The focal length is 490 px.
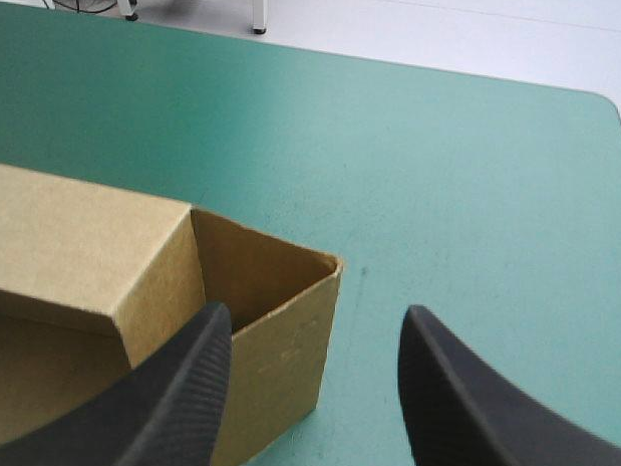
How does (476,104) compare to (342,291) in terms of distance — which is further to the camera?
(476,104)

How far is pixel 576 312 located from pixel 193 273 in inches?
14.78

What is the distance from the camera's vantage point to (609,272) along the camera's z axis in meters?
0.52

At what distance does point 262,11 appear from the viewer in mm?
1779

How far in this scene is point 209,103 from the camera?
24.84 inches

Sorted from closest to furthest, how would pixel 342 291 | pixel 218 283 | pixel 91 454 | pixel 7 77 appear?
pixel 91 454, pixel 218 283, pixel 342 291, pixel 7 77

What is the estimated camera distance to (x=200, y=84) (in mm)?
651

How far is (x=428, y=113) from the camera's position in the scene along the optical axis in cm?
64.4

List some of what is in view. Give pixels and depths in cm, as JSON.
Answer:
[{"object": "box", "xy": [91, 241], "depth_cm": 27.4}]

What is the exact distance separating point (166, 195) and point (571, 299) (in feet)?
1.42

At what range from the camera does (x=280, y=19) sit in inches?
70.92

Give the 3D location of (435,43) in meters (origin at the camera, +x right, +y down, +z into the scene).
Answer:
(0.453, -0.683, 1.769)

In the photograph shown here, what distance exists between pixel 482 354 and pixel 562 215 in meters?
0.21

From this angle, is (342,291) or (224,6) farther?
(224,6)

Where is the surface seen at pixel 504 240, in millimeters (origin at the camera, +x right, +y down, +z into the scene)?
(208, 8, 537)

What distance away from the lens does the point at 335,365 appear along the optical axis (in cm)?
44.9

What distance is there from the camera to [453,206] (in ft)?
1.83

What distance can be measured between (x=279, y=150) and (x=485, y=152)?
0.25 m
